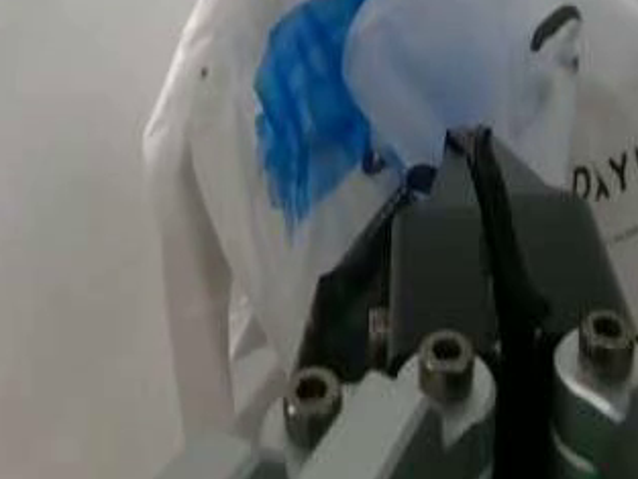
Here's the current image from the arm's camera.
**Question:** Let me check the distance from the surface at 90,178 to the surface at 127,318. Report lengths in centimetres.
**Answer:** 9.4 centimetres

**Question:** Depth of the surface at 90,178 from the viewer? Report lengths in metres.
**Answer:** 0.564 metres

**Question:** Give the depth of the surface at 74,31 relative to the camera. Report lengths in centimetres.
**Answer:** 53.3 centimetres

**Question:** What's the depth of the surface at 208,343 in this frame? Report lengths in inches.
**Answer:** 18.3 inches

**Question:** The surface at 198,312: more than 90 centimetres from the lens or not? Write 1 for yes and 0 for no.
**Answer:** 0

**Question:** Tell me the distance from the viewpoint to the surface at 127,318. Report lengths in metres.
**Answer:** 0.591 metres

